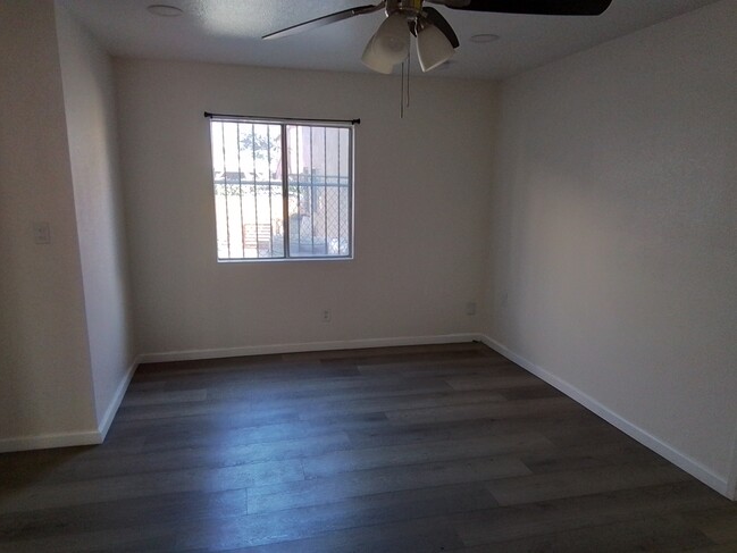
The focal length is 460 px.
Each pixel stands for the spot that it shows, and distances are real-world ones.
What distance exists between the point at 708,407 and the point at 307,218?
119 inches

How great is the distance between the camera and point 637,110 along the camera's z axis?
8.64ft

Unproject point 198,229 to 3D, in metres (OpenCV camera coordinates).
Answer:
(-1.37, -0.38, 3.68)

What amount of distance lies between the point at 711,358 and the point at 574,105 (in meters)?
1.81

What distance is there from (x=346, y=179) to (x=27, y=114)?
7.48 ft

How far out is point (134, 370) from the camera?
11.8ft

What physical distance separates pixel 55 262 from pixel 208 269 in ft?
4.57

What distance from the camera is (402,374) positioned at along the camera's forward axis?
143 inches

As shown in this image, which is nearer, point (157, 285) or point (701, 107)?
point (701, 107)

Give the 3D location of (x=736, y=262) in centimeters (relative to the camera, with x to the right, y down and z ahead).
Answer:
(173, -6, 214)

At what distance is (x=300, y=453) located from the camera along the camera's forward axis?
8.26ft

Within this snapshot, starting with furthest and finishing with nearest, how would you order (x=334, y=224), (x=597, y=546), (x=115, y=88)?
(x=334, y=224), (x=115, y=88), (x=597, y=546)

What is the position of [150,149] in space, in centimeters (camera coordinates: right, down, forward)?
(-167, -97, 348)

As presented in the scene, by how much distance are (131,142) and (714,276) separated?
12.6ft

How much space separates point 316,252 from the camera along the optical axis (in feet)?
13.3

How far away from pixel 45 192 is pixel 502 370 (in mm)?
3315

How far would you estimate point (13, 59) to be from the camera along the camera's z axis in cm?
220

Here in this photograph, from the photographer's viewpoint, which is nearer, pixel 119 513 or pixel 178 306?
pixel 119 513

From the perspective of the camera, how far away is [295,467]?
2390mm

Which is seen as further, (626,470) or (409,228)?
(409,228)

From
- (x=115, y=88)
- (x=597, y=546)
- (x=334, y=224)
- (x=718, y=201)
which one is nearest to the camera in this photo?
(x=597, y=546)

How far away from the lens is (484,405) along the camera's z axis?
123 inches

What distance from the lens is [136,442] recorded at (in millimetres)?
2615
